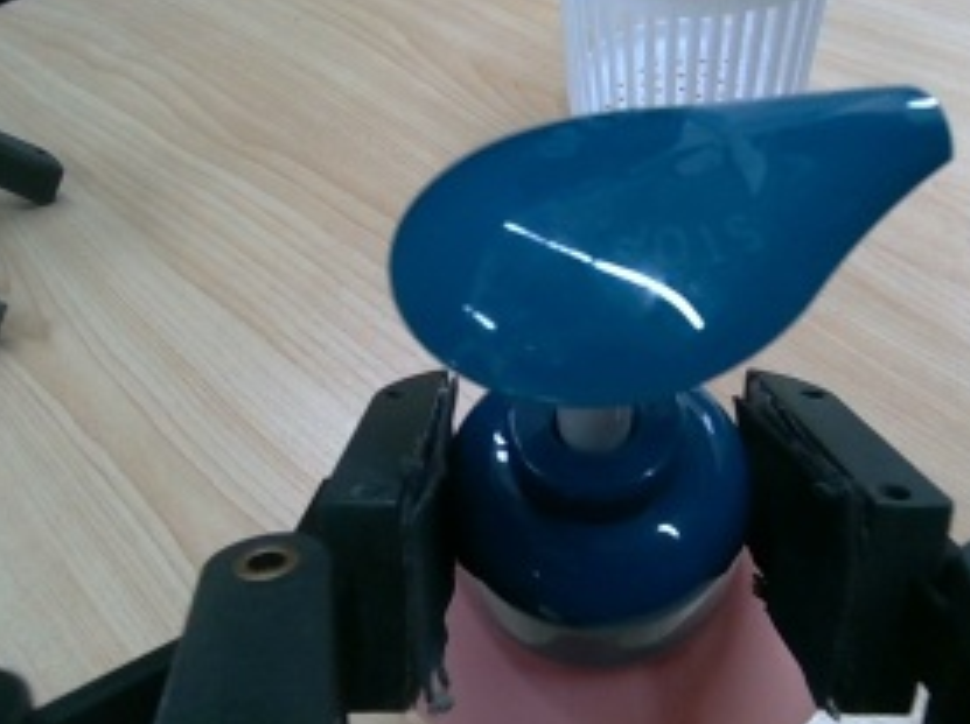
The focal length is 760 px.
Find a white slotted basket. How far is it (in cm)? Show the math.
Position in the image: (684, 36)
Edges: (565, 41), (814, 41)
Size in the image = 814 - 565 = 249 px
Actual size ≈ 8.6 cm
Depth = focal length × actual size / size in the image = 760 × 8.6 / 249 = 26.2 cm
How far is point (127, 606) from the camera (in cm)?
22.4
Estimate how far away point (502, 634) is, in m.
0.097
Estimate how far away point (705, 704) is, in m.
0.099
